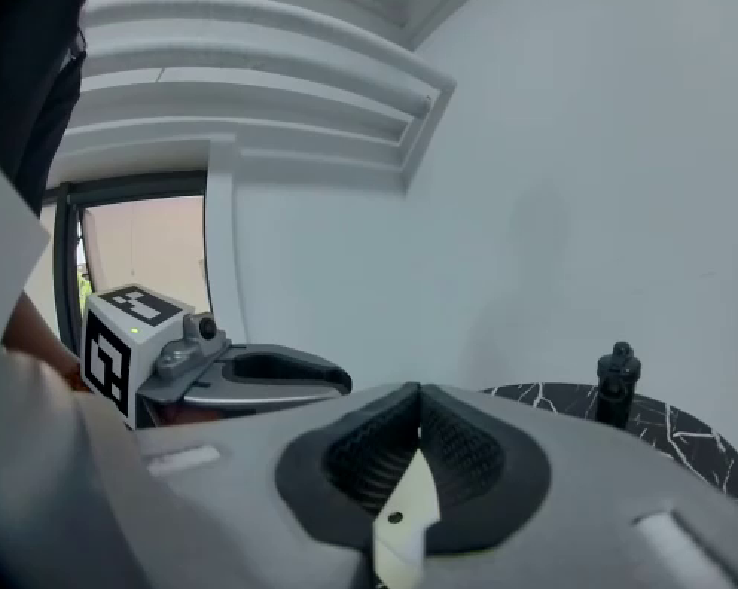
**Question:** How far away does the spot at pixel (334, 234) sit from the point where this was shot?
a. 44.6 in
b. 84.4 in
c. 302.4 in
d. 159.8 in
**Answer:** a.

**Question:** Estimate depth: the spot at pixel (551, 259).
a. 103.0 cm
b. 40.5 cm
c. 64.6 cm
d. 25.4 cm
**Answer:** c.

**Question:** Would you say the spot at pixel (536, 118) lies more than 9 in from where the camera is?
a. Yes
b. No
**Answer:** a.

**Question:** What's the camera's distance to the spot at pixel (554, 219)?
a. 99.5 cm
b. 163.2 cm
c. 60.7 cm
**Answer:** c.

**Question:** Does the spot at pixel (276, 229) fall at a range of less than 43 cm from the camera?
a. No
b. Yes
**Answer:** a.

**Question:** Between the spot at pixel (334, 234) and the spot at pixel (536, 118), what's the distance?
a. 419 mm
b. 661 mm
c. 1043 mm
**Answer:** c.

